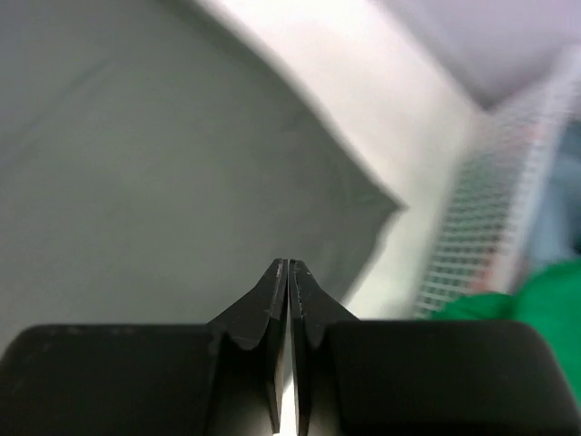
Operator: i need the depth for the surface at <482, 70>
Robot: The depth is 0.372 m.
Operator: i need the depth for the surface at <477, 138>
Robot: The depth is 0.380 m.
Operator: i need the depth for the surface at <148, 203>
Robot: The depth is 0.243 m.
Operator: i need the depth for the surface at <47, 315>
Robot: The depth is 0.218 m.
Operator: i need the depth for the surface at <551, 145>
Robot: The depth is 0.281 m.
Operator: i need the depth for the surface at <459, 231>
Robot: The depth is 0.336 m.
